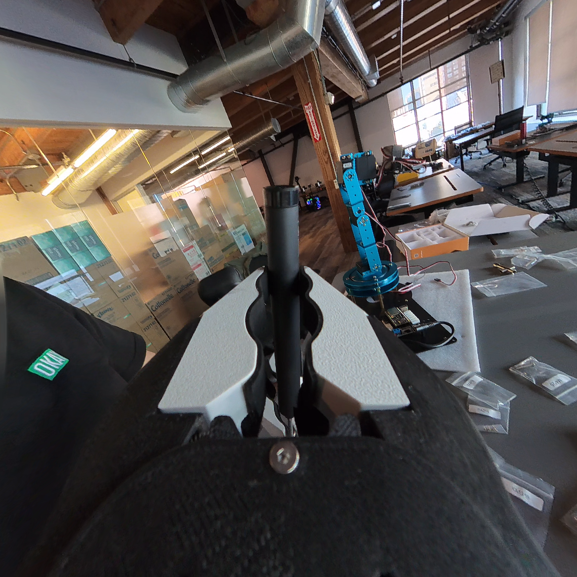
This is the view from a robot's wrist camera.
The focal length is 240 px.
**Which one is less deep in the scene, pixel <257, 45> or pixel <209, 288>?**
pixel <209, 288>

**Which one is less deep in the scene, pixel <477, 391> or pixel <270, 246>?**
pixel <270, 246>

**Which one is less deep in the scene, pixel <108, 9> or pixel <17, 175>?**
pixel <108, 9>

